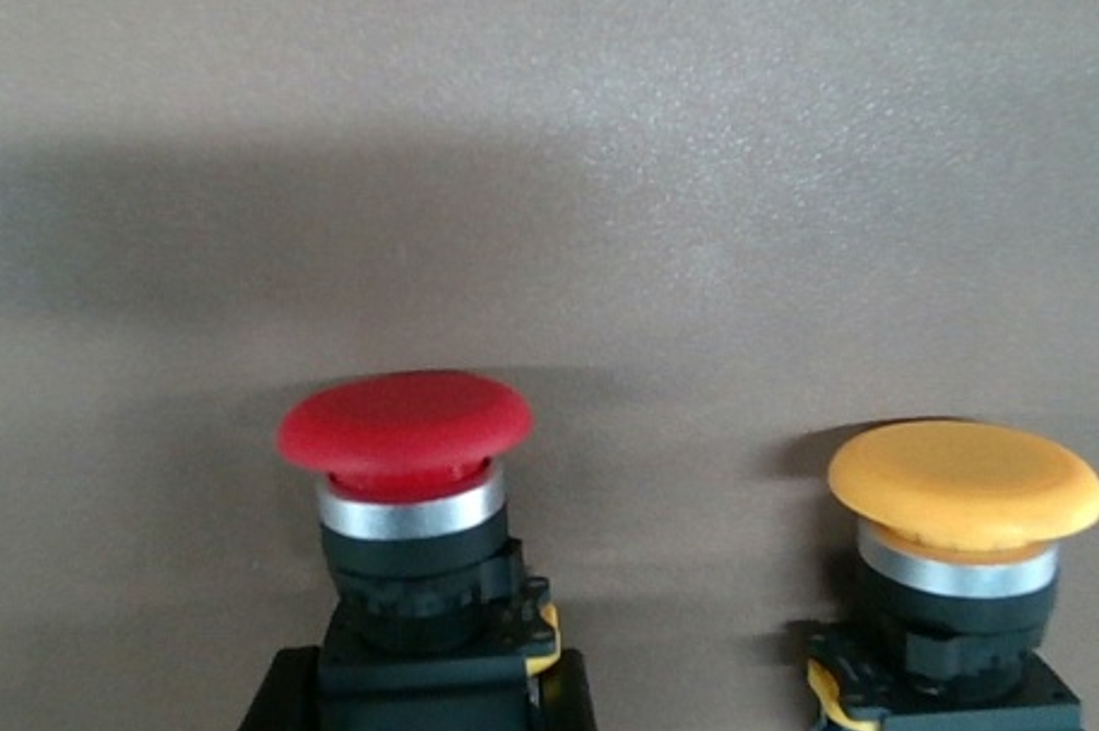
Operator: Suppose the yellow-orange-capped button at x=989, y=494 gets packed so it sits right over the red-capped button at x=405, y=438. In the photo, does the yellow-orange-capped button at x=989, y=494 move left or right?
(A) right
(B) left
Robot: B
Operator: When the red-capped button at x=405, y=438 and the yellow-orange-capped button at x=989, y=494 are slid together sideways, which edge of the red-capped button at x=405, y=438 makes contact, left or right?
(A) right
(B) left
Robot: A
